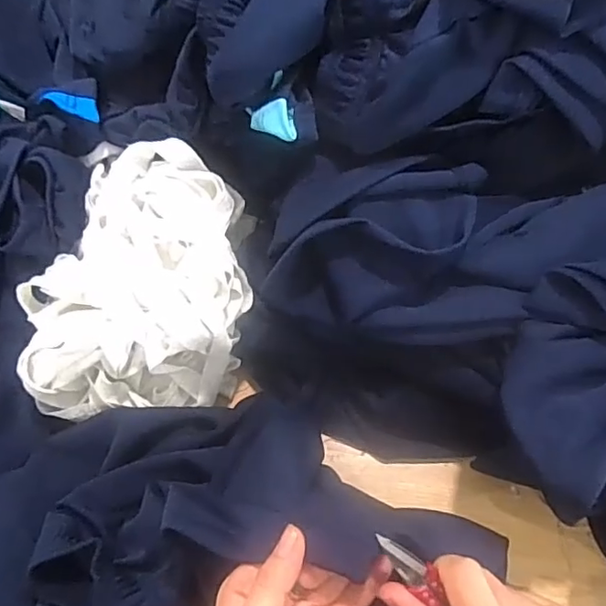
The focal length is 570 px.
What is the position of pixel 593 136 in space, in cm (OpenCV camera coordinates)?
(19.8, -11.3, 38.9)

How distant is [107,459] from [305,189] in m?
0.26

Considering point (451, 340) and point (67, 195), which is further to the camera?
point (67, 195)

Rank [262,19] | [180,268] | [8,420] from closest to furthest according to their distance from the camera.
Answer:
[262,19] < [180,268] < [8,420]

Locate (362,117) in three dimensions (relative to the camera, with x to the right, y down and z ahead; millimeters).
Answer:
(41, -128, 395)

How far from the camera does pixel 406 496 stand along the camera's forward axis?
463mm

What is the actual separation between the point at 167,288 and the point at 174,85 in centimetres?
17.2

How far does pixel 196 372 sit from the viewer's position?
457 mm

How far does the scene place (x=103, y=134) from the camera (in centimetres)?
50.3

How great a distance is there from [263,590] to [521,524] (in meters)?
0.27

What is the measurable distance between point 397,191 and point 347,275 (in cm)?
7.5

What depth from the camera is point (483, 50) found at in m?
0.38

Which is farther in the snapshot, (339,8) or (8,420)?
(8,420)

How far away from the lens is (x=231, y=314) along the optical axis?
43.0cm

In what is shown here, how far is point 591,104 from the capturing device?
379 millimetres

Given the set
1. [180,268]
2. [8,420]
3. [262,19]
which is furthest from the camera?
[8,420]

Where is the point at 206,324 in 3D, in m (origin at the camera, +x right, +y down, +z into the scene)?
(-0.070, 0.016, 0.410)

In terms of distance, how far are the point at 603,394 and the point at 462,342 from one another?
9.8 cm

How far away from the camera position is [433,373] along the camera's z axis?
0.42 m

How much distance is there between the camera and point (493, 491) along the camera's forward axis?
0.46 m

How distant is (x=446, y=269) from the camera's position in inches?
15.44

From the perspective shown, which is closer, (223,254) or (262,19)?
(262,19)

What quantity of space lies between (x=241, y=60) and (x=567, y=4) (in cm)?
20.8
